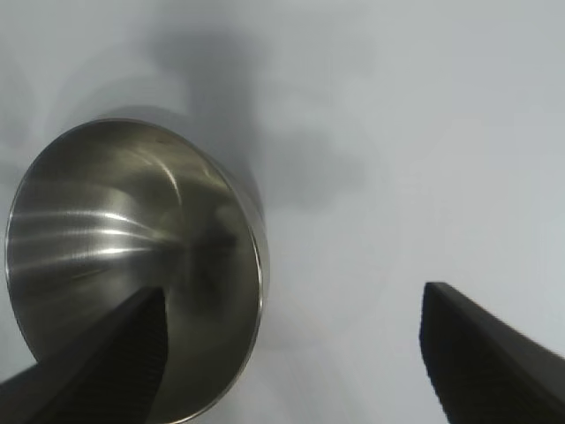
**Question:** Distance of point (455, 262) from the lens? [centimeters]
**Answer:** It's about 32 cm away.

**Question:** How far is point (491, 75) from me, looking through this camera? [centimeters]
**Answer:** Depth: 31 cm.

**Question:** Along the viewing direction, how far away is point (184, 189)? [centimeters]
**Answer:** That's 38 cm.

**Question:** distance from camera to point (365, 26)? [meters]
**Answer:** I'd say 0.34 m.

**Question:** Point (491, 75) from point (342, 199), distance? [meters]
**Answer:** It's about 0.13 m.

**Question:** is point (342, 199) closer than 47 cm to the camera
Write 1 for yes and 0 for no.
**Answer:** 1

